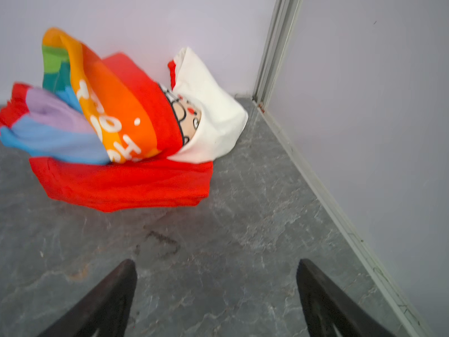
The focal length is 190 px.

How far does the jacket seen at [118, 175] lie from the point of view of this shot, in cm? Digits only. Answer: 21.3
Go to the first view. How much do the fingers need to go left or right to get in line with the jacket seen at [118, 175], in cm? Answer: left: 10.8
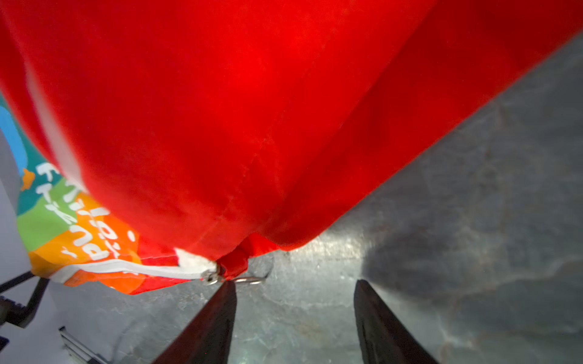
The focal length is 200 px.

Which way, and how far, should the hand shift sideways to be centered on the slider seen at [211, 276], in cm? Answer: left: 4.5
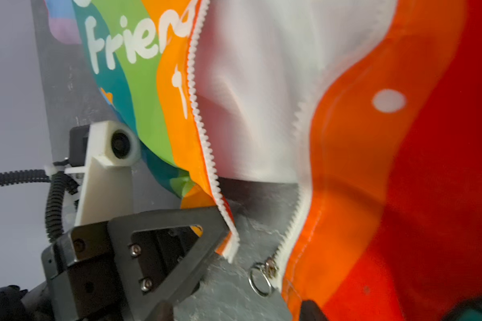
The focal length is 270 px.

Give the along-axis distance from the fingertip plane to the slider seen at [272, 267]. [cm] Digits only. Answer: 5.8
